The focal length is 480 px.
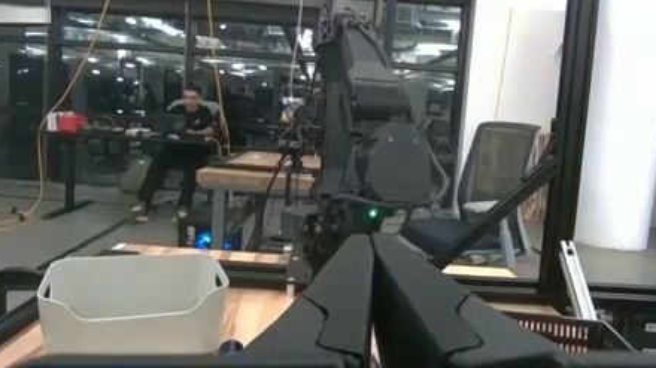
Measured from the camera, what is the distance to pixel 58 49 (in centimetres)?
380.1

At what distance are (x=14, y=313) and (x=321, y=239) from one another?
390 mm

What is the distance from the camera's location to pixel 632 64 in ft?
11.008

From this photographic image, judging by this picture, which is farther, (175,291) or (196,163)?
(196,163)

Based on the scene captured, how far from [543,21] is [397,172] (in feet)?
11.883

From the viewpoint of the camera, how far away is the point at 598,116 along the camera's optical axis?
3445mm

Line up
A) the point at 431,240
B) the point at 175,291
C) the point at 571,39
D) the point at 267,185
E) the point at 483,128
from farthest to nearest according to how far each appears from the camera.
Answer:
the point at 483,128
the point at 431,240
the point at 267,185
the point at 571,39
the point at 175,291

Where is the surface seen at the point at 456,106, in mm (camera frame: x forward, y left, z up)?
(3822, -1027, 619)

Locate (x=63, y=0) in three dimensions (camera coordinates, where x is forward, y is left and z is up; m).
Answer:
(3.759, 2.105, 1.458)

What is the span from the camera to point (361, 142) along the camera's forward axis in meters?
0.499

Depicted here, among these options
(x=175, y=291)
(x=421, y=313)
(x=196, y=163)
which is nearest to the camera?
(x=421, y=313)

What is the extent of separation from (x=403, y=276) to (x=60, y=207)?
4.318 metres

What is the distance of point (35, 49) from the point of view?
3.788 metres

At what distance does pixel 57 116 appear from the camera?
11.592 ft

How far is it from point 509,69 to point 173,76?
259.8 cm

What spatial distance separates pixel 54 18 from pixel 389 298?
4493 millimetres

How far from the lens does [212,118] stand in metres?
3.615

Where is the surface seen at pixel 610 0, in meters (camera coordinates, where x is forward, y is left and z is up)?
(3.313, -1.989, 1.291)

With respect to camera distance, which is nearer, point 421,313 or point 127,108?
point 421,313

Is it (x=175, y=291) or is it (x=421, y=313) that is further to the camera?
(x=175, y=291)

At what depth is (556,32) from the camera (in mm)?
3510

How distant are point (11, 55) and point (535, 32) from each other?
4090mm

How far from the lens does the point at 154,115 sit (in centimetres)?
376.4
